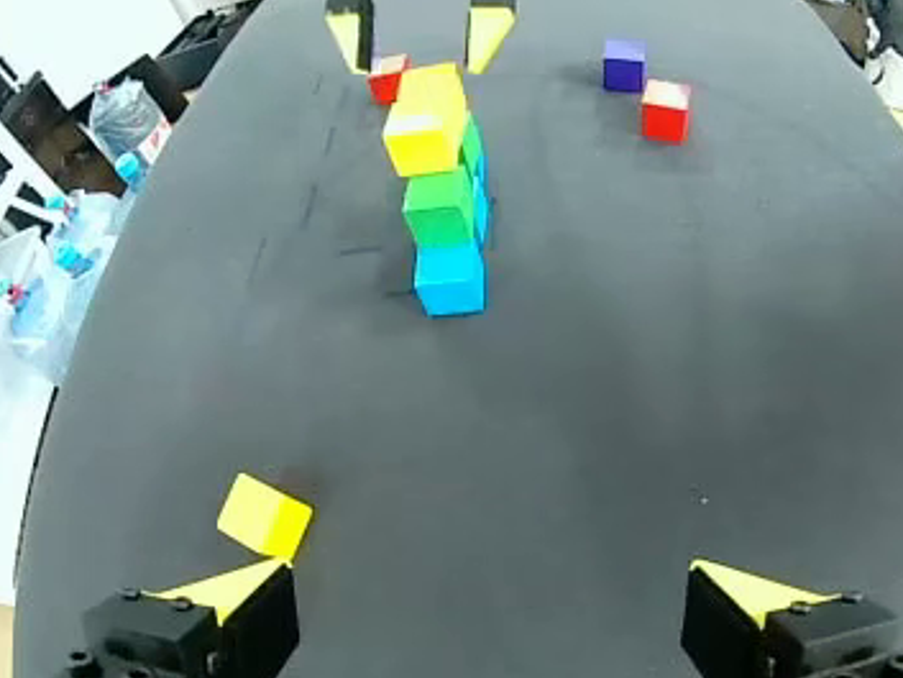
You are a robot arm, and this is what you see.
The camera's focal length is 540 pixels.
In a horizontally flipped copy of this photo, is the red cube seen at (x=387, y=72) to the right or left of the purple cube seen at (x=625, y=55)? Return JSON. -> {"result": "right"}
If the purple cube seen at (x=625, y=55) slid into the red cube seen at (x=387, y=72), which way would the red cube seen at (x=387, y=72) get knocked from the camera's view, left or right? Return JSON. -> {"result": "left"}
